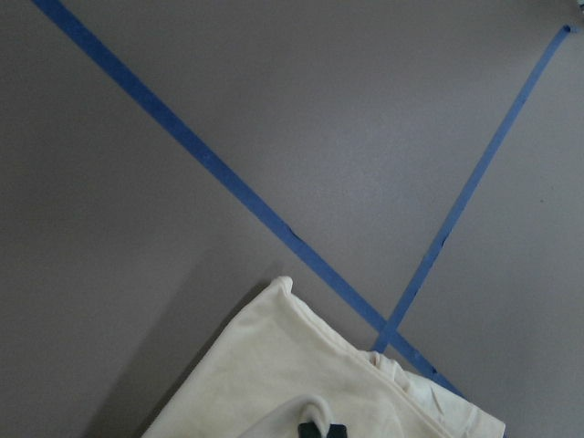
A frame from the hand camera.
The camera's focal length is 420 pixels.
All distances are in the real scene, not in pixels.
Calculate the distance from the point at x=358, y=254 to the point at x=349, y=334. Reply in plain English. Somewhere around 52 millimetres.
The point at x=405, y=181 from the point at x=56, y=77, distance? Reply in plain English. I get 224 millimetres.
camera to the point at x=56, y=77 distance pls
Reply in plain English. 210 millimetres, roughly.
What's the z-distance of the point at x=358, y=254 from the camera? Reply in plain English. 277 millimetres, roughly.
Could you estimate how far the point at x=527, y=318 is from the camera? Reply in plain English. Estimated at 352 millimetres.
Need depth of the point at x=349, y=334 from the camera. Reply in plain English. Maybe 272 millimetres.
Depth estimate for the point at x=344, y=359, please. Reply in plain English. It's 255 millimetres away.
Now find how far the point at x=344, y=359 is from the point at x=527, y=318. Reply in plain English. My estimate is 191 millimetres.
